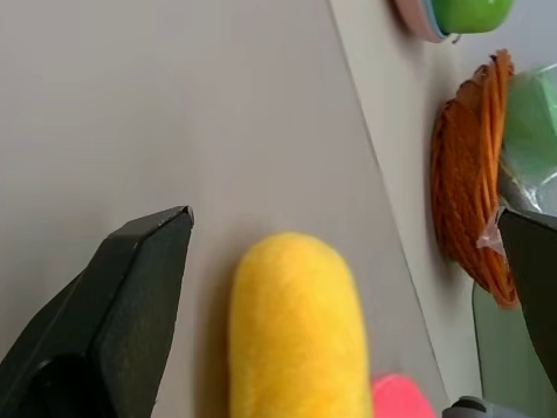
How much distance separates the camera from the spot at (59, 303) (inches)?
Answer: 2.6 inches
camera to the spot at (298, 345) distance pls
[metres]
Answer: 0.138 metres
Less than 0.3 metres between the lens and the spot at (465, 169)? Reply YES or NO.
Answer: NO
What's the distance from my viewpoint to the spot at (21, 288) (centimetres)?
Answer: 9.8 centimetres
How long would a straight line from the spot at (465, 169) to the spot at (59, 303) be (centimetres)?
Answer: 38.9 centimetres
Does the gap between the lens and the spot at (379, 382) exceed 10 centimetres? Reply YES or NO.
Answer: YES
